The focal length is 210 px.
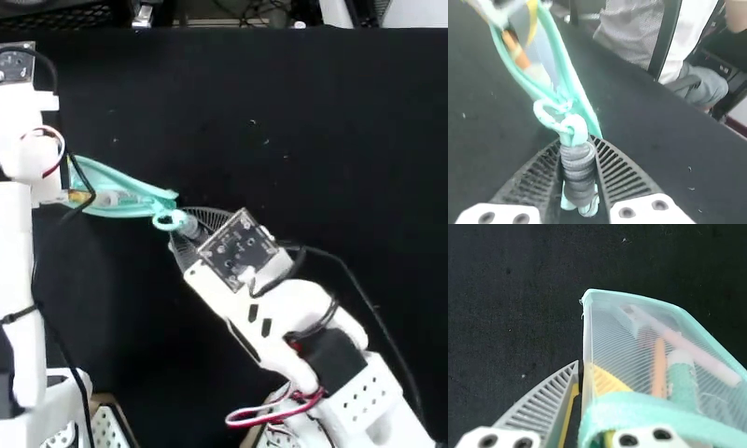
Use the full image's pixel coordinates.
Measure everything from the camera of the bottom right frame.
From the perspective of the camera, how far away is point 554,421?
0.281ft

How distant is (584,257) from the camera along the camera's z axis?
22.1 cm

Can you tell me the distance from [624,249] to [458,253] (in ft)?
0.564

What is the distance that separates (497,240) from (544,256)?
0.161ft

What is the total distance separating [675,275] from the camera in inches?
8.91

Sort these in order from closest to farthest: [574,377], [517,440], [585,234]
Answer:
[517,440] < [574,377] < [585,234]

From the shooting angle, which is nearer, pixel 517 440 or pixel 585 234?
pixel 517 440

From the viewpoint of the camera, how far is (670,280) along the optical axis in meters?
0.227

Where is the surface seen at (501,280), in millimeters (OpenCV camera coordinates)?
(-95, -56, 225)

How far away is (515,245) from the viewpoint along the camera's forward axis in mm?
219

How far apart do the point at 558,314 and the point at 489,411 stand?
0.464ft

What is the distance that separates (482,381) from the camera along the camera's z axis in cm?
24.4

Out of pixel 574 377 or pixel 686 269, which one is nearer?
pixel 574 377

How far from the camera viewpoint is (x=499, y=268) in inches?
8.77

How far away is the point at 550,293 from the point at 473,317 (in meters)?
0.087

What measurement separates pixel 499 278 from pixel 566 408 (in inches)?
6.96

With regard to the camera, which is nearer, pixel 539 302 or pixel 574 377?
pixel 574 377

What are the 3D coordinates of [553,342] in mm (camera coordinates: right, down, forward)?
(-44, 10, 236)

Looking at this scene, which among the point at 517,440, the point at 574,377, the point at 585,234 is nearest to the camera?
the point at 517,440

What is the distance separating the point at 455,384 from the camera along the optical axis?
0.244 metres

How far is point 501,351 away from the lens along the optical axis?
238 millimetres

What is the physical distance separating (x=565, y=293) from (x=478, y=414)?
0.176 metres

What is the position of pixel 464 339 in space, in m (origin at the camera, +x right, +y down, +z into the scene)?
(-0.141, 0.007, 0.236)
